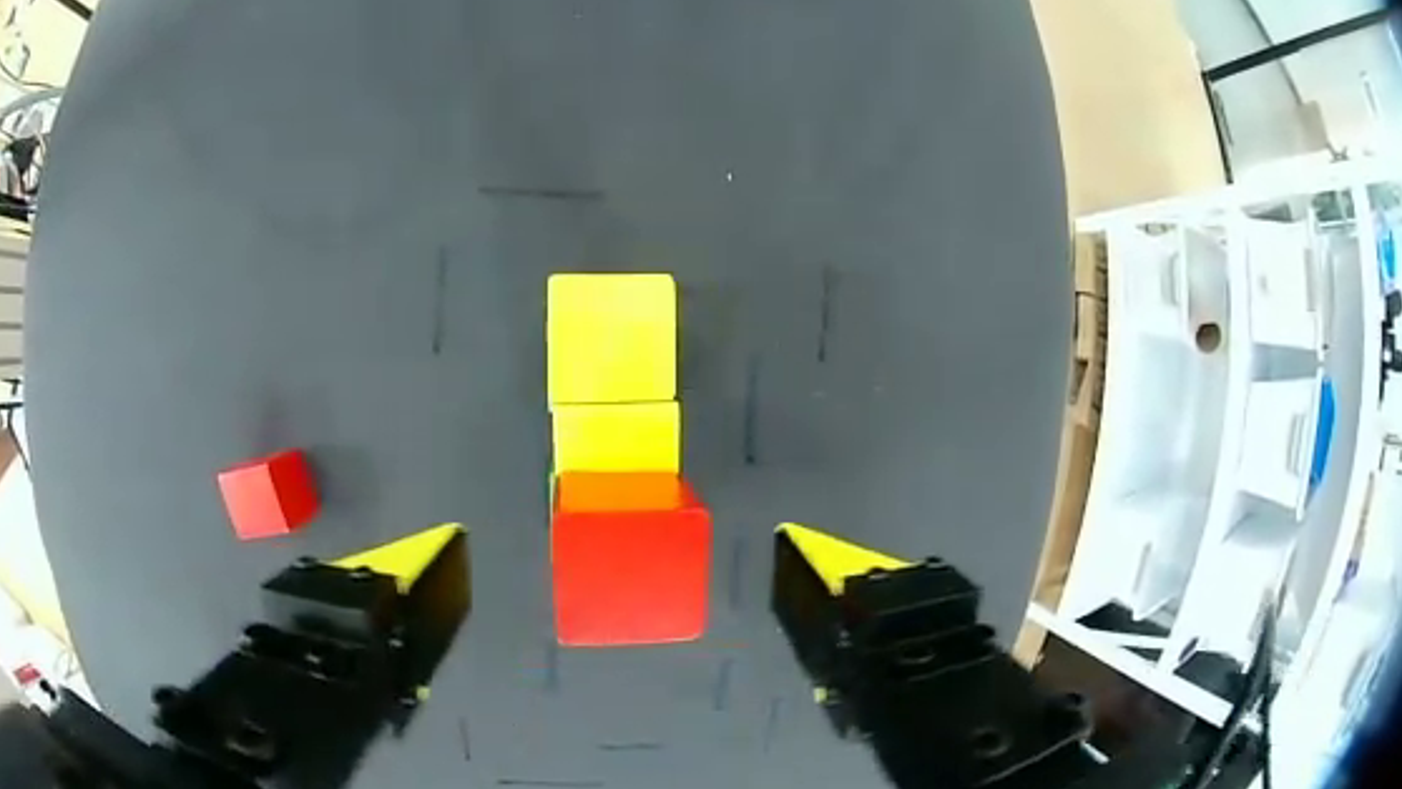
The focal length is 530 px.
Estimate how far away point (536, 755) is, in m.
0.209
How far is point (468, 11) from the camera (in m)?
0.200
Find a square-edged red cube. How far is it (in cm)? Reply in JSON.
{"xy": [267, 493], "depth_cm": 16.6}
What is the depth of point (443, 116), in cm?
20.1
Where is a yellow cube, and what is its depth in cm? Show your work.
Position in the image: (609, 322)
Edge pixels: (611, 275), (611, 403)
Size in the image = 403 - 275 = 128 px
True size ≈ 3.0 cm
Distance = focal length * true size / size in the image = 530 * 3.0 / 128 = 12.4 cm
